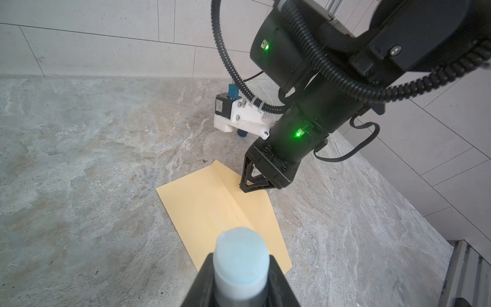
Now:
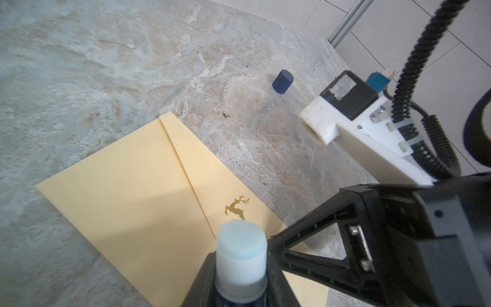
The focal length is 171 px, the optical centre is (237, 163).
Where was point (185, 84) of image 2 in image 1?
[179, 146]
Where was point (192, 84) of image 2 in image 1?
[183, 145]
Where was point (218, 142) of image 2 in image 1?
[200, 179]
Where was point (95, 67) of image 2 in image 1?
[130, 149]
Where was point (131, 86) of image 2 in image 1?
[149, 156]
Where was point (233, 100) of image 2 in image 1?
[209, 150]
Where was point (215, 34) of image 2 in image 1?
[196, 105]
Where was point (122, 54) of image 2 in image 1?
[142, 137]
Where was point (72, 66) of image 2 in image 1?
[119, 151]
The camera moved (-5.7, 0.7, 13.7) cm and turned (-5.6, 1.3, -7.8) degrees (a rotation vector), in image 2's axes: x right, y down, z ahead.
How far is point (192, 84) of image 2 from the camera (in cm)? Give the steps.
In image 1: (183, 145)
Lens distortion: small, but non-square pixels can throw off triangulation
Estimated depth ≈ 21.1 cm
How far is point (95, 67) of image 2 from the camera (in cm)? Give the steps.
In image 1: (130, 149)
Lens distortion: small, but non-square pixels can throw off triangulation
Estimated depth ≈ 16.6 cm
